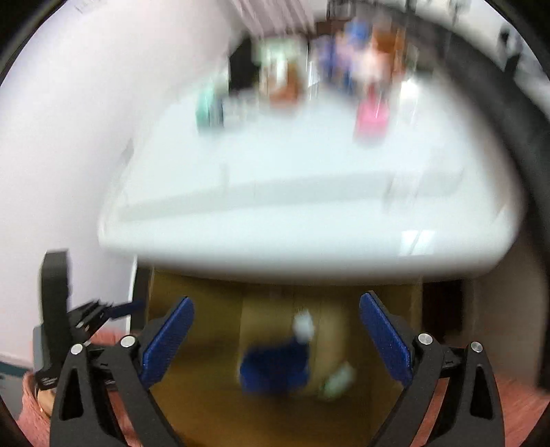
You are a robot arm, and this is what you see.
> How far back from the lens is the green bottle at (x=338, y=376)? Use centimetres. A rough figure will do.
~38 centimetres
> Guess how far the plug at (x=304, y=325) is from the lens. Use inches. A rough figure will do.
~18 inches
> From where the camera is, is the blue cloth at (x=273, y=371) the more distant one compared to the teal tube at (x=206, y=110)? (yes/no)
yes
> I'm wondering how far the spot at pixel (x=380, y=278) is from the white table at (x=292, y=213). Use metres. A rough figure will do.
~0.09 metres
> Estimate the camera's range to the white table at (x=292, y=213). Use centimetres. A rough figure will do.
~18 centimetres
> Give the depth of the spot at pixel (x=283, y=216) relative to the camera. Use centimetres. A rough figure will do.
~18 centimetres
